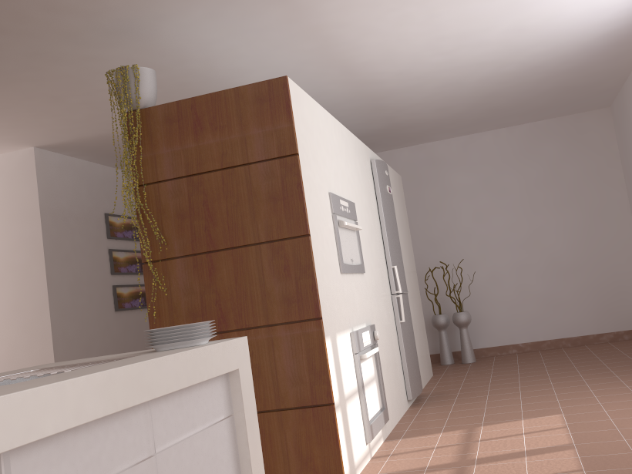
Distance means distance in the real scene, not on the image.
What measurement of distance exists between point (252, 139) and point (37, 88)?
1884mm

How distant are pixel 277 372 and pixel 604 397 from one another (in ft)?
7.76

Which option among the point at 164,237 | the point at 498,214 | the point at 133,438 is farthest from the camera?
the point at 498,214

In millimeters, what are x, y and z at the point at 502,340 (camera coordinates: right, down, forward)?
(2066, 1140, 7537)

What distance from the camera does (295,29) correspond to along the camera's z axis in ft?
13.3

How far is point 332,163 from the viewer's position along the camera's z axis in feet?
13.2

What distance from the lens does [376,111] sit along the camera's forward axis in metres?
6.17

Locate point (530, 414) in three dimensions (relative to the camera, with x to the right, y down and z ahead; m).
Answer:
(1.33, 1.10, 4.24)

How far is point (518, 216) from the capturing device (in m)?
7.55

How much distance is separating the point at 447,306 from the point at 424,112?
239 centimetres

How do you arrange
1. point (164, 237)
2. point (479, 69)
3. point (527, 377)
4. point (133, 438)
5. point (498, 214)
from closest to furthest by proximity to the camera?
1. point (133, 438)
2. point (164, 237)
3. point (479, 69)
4. point (527, 377)
5. point (498, 214)

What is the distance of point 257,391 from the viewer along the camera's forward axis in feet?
10.9

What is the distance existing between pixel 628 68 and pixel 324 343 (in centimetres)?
429

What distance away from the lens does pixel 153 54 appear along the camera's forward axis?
13.6ft

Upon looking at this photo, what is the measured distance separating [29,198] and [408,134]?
3789 mm

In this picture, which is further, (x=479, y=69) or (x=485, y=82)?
(x=485, y=82)

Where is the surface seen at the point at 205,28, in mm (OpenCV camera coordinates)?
(-628, -1187, 3868)

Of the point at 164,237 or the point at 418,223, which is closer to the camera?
the point at 164,237

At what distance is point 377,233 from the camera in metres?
5.05

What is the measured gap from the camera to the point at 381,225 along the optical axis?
5221 mm

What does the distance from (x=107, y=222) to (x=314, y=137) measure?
3588 millimetres

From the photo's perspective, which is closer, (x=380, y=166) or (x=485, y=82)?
(x=380, y=166)

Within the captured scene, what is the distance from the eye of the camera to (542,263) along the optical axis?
746cm
